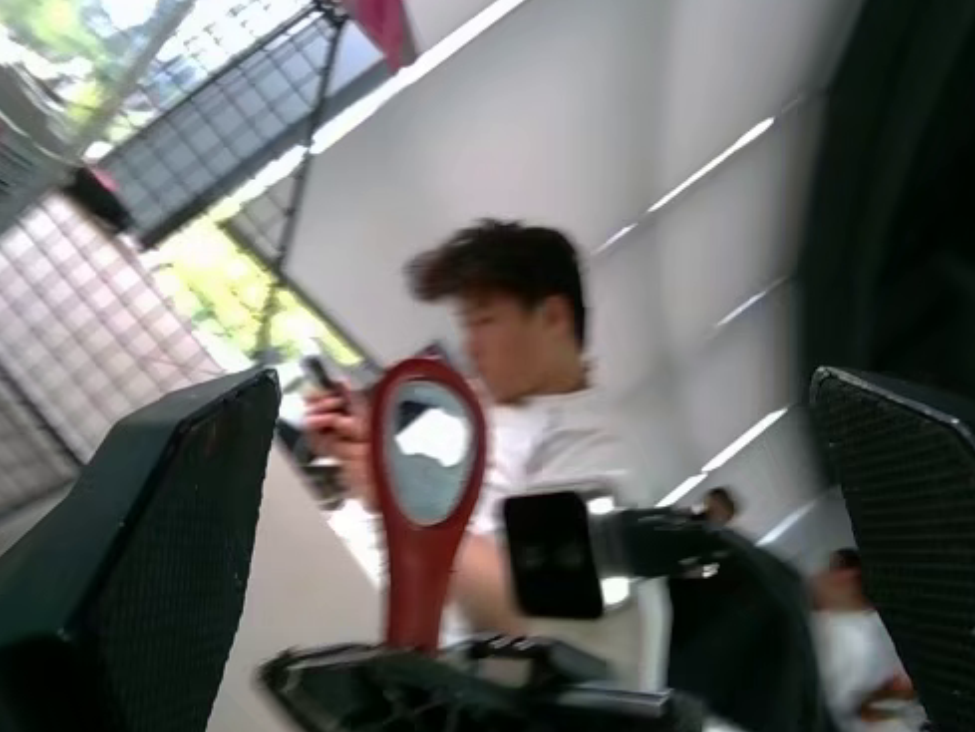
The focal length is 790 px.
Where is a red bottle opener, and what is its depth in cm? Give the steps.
Position in the image: (427, 497)
Edges: (428, 360), (428, 651)
Apparent span = 651 − 360 = 291 px
Actual span ≈ 7.6 cm
Depth = focal length × actual span / apparent span = 790 × 7.6 / 291 = 20.6 cm
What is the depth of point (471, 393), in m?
0.228
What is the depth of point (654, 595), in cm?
23.6
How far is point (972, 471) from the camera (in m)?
0.072
